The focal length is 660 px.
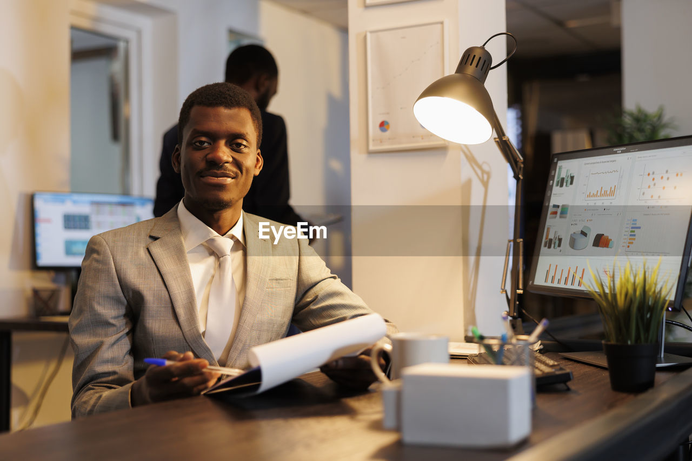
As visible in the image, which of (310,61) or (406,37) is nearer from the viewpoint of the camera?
(406,37)

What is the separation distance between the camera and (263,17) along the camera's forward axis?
14.5 ft

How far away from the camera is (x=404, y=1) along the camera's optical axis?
6.94 ft

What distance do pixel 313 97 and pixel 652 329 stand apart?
12.6 ft

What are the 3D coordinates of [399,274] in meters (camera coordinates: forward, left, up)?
(2.13, -0.17, -0.14)

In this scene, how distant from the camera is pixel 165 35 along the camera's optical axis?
3.93 metres

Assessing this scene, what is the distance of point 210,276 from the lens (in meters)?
1.43

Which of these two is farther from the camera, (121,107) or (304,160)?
(304,160)

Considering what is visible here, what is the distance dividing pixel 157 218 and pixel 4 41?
86.5 inches

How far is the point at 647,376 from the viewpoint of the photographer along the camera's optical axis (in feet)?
3.71

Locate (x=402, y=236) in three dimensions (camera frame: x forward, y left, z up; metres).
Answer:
(2.12, -0.18, -0.02)

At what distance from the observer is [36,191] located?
3.22 metres

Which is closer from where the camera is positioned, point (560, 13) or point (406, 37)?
point (406, 37)

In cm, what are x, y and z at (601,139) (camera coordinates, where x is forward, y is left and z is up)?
(659, -255, 91)

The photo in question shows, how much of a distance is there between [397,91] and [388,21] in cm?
23

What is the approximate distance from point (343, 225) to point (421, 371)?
403 cm

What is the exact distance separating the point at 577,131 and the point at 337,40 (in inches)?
125

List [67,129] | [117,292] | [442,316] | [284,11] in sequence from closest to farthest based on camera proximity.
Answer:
[117,292] → [442,316] → [67,129] → [284,11]

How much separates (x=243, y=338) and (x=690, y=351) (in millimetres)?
1059

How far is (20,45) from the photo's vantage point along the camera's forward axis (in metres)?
3.17

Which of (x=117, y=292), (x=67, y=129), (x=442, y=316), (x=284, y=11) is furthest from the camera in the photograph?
(x=284, y=11)

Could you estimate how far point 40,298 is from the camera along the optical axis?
3121 mm

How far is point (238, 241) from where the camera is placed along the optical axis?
1.50 metres
